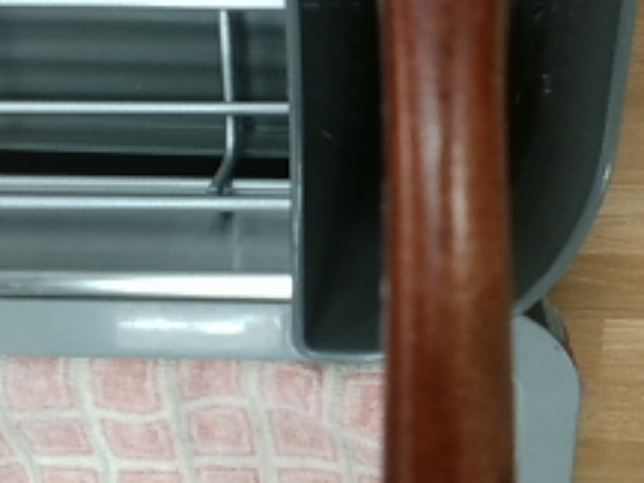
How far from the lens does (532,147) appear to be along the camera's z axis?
0.196 metres

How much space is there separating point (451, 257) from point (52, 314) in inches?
5.97

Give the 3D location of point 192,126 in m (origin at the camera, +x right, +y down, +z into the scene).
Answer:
(-0.039, -0.035, 0.278)

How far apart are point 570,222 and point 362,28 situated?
0.077 metres

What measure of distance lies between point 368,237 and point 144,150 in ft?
0.321

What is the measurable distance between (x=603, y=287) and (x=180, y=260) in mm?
178

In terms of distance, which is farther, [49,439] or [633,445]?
[633,445]

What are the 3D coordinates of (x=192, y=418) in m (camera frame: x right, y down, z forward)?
(-0.035, 0.047, 0.250)

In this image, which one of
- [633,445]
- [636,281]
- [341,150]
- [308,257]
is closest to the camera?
[308,257]

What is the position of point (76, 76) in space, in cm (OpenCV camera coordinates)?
(-7.4, -5.0, 28.0)

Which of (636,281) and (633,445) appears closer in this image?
(636,281)

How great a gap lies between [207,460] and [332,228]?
0.321 feet

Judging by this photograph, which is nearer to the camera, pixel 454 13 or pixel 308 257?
pixel 454 13

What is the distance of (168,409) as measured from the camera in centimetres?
24.7

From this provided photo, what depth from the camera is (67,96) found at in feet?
0.927

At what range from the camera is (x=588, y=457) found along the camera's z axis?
1.194 feet

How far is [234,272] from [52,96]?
109mm

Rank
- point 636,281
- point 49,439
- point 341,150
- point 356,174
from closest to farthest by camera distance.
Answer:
point 341,150 < point 356,174 < point 49,439 < point 636,281

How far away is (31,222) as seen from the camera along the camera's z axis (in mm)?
246

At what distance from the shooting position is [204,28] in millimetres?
269

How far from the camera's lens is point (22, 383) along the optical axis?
244 millimetres

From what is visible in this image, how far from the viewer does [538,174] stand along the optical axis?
0.609ft

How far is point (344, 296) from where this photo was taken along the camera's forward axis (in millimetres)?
188
